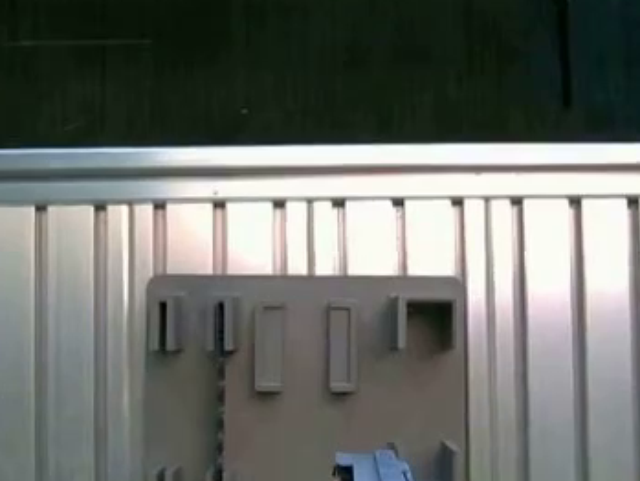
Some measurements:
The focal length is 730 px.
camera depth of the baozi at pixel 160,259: Not visible.
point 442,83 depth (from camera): 134 cm.
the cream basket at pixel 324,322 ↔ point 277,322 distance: Not in this picture.
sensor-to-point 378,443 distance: 46 cm.
